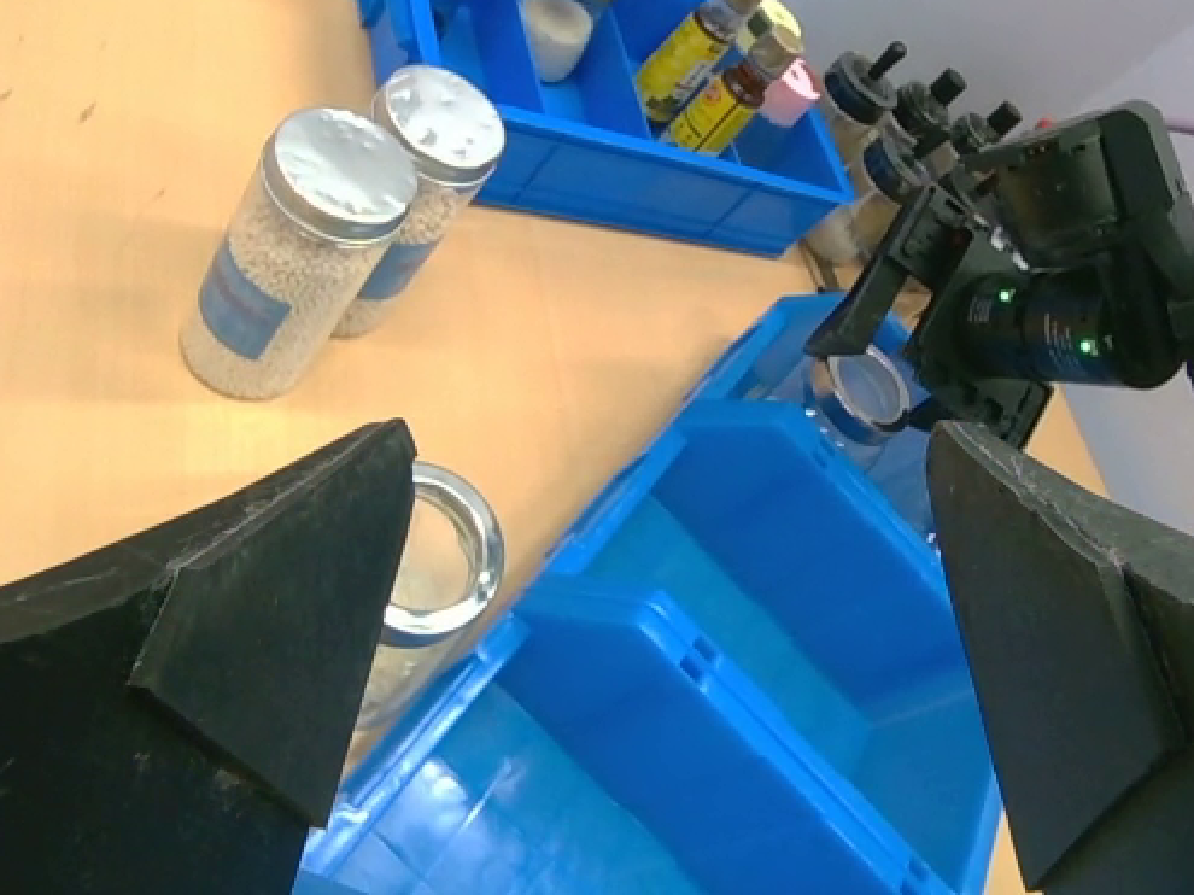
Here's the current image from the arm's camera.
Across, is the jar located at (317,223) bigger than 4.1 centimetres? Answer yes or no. Yes
